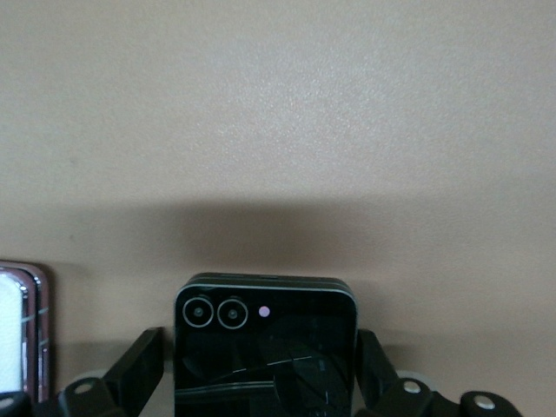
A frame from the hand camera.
Work out how far the small black phone at pixel x=266, y=348 is from the camera's viewpoint. Report lengths in cm. A rough figure will do. Return JSON.
Answer: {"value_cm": 13}
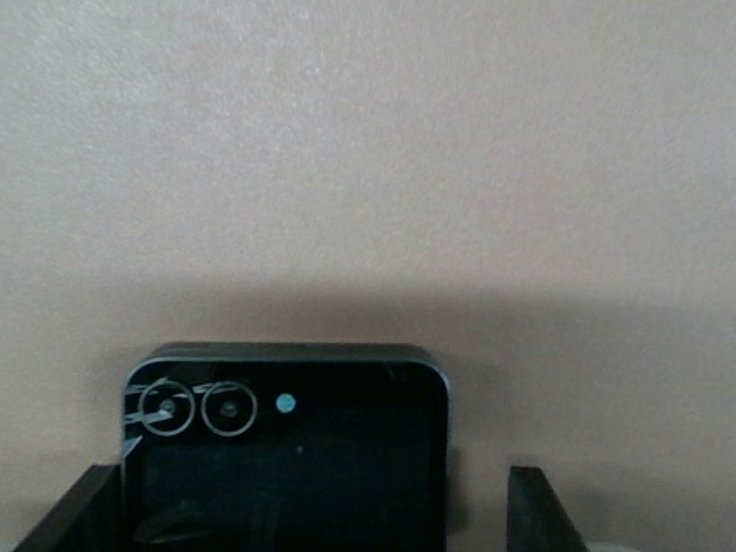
Work out how far the small squarish black phone at pixel x=288, y=489 is from the camera's viewpoint. Report lengths in cm. A rough figure will do. Return JSON.
Answer: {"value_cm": 14}
